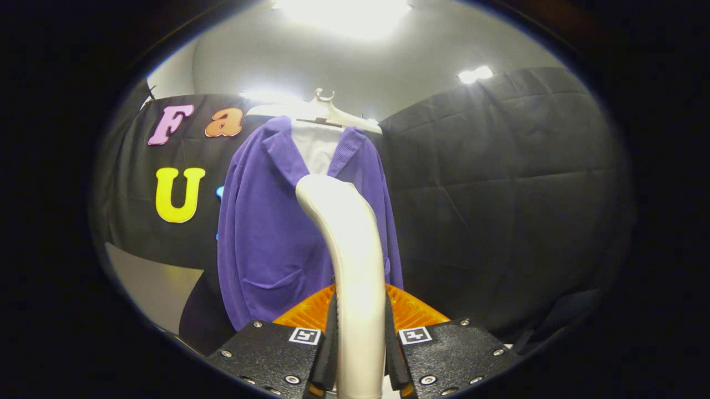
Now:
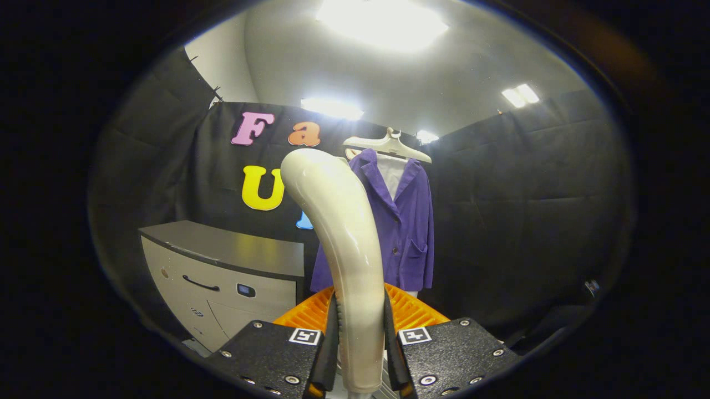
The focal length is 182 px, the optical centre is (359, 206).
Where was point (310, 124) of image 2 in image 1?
[232, 111]
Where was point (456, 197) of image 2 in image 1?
[416, 183]
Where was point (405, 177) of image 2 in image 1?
[340, 152]
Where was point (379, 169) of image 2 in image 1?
[295, 142]
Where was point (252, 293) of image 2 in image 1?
out of view
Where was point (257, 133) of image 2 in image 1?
[173, 128]
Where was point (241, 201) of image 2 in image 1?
[156, 214]
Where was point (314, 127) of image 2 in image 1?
[236, 114]
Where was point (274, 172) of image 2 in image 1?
[186, 172]
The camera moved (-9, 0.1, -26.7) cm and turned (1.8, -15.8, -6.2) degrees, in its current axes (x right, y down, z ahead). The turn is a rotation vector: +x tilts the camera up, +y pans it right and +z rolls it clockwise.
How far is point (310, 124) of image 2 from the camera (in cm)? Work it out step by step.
In image 1: (232, 111)
Lens distortion: too large to triangulate
Depth ≈ 115.3 cm
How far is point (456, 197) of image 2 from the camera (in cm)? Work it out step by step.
In image 1: (416, 183)
Lens distortion: too large to triangulate
Depth ≈ 101.6 cm
